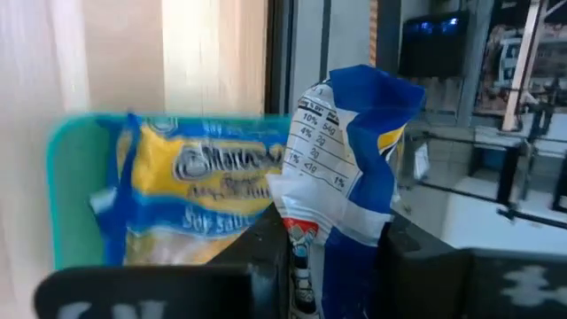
Quick one: depth of the surface at (261,19) in cm?
25.5
Compute the depth difference, the surface at (468,54) minus the surface at (383,283). Use cm.
195.6
how far is the surface at (261,19) from the surface at (407,37) in real life
Use cm.
227.9
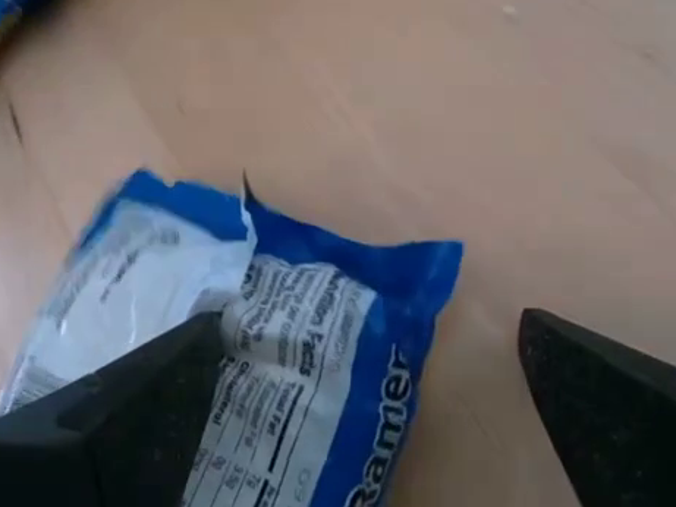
Quick one: depth of the surface at (333,308) in cm?
10.2
Compute the depth difference, the surface at (16,12) minus the surface at (618,189). Use cm.
9.3
how far is the surface at (229,12) from the surface at (615,129) in real life
Use cm.
13.8
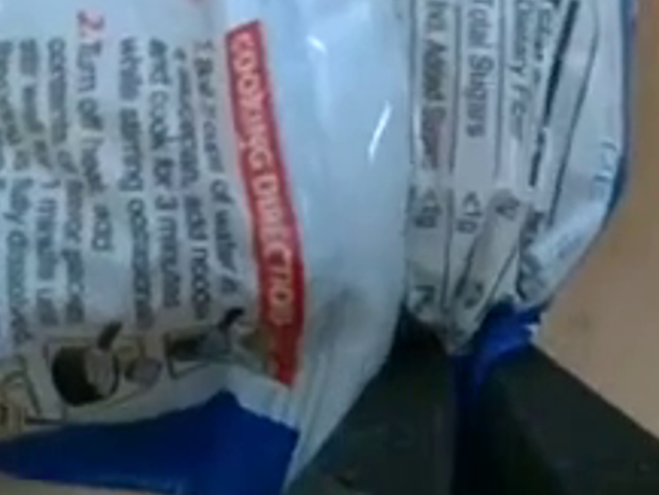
Quick one: depth of the surface at (384,189) in cm?
9.1
how far is the surface at (444,162) from the surface at (584,341) in real life
Use cm.
3.4
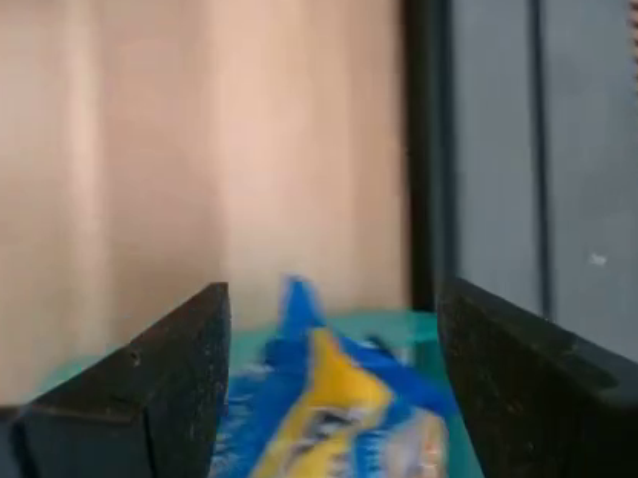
Quick one: depth of the surface at (463,406) in cm?
9.2
how far is the surface at (198,313) from the surface at (424,109) in real life
Use cm.
19.3
